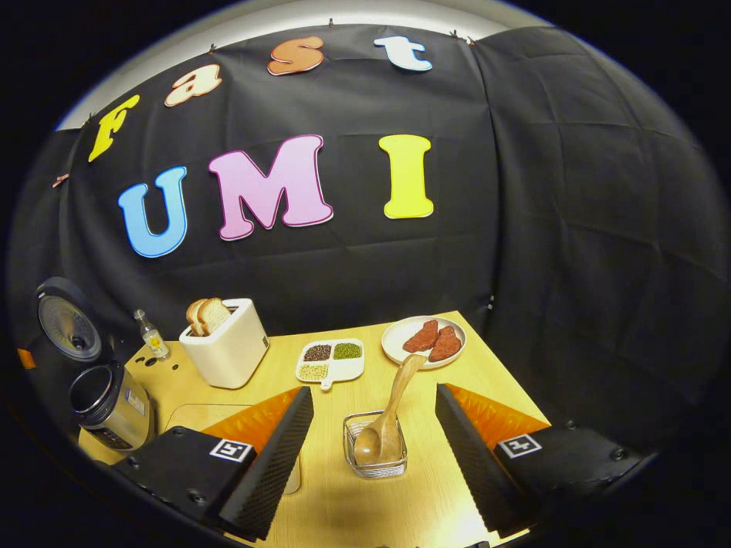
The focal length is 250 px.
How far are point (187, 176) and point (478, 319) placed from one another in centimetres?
125.3

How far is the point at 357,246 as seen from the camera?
0.766 meters

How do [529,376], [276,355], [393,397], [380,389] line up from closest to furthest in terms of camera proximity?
[393,397] < [380,389] < [276,355] < [529,376]

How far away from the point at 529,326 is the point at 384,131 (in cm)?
90.7

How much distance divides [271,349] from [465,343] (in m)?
0.510

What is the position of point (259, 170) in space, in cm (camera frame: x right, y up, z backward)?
(-32.1, 35.7, -63.9)

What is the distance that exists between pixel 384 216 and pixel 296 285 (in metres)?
0.370

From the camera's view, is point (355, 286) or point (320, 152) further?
point (355, 286)

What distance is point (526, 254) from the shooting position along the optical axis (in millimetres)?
725

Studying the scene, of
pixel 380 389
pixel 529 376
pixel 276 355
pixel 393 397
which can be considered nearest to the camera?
pixel 393 397

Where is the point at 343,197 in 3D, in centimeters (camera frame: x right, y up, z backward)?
(-6.6, 26.3, -71.5)

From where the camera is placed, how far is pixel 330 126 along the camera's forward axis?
639mm

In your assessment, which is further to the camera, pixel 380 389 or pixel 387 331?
pixel 387 331

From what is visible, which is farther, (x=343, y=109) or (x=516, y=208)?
(x=516, y=208)

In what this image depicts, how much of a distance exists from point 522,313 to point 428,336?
458mm

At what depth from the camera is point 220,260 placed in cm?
69.7

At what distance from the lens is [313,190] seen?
69.2cm

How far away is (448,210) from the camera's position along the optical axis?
0.785m

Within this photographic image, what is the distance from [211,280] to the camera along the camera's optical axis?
0.708 meters

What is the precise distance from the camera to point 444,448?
0.275 metres

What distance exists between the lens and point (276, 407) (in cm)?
11.1

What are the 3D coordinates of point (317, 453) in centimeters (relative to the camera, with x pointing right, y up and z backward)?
(-8.1, -33.0, -29.6)

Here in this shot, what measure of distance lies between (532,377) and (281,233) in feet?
3.470
